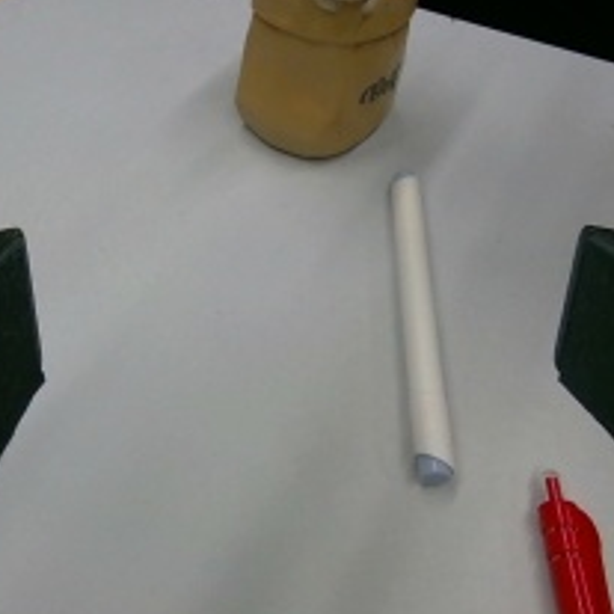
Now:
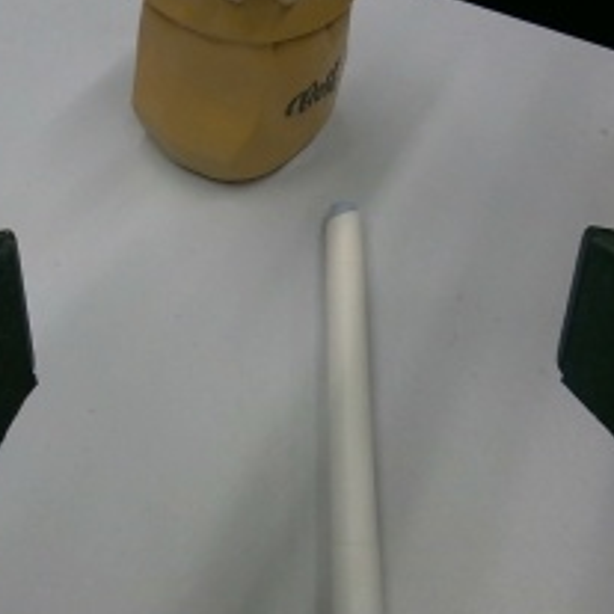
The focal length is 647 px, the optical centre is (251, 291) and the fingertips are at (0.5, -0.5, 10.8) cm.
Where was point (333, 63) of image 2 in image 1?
[396, 65]
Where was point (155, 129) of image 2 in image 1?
[252, 118]
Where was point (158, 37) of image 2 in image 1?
[263, 43]
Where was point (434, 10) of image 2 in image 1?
[469, 36]
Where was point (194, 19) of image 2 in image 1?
[296, 25]
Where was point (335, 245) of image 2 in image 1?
[400, 203]
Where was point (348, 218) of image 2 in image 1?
[409, 182]
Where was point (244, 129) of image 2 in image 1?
[328, 113]
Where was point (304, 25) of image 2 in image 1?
[377, 30]
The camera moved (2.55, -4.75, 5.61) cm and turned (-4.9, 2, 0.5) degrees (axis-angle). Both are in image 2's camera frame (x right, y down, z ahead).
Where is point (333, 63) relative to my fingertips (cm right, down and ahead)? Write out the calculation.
Match in image 1: (396, 65)
Lens distortion: small
Corrected for the turn = (396, 65) rotated by (4.9, -2, -0.5) degrees = (375, 2)
Shift in y = 2 − 63 = -61 px
Pixels from centre = 2 − 291 = -289 px
Depth = (focal length × move down − pixels from centre × move ahead) / shift = (647 × (-4.75) − (-289) × 5.61) / (-61) = (-3073.25 − (-1621.29)) / (-61) = -1451.96 / (-61) = 23.8 cm
Right of the camera = (x − centre x) × depth / focal length = (333 − 251) × 23.8 / 647 = 3.0 cm
Down from the camera = (y − centre y) × depth / focal length = (63 − 291) × 23.8 / 647 = -8.4 cm
Offset = (right, down, depth) − fingertips = (3.0, -8.4, 23.8) − (0.5, -0.5, 10.8) = (2.5, -7.9, 13.0) cm
Would closing now pinch that exact spot? no
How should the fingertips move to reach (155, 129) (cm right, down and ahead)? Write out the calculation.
Match in image 1: (252, 118)
Lens distortion: small
Corrected for the turn = (252, 118) rotated by (4.9, -2, -0.5) degrees = (227, 57)
Shift in x = 227 − 155 = 72 px
Pixels from centre = 227 − 251 = -24 px
Depth = (focal length × move right − pixels from centre × move ahead) / shift = (647 × 2.55 − (-24) × 5.61) / 72 = (1649.85 − (-134.64)) / 72 = 1784.49 / 72 = 24.8 cm
Right of the camera = (x − centre x) × depth / focal length = (155 − 251) × 24.8 / 647 = -3.7 cm
Down from the camera = (y − centre y) × depth / focal length = (129 − 291) × 24.8 / 647 = -6.2 cm
Offset = (right, down, depth) − fingertips = (-3.7, -6.2, 24.8) − (0.5, -0.5, 10.8) = (-4.2, -5.7, 14.0) cm
Would closing now pinch that exact spot? no
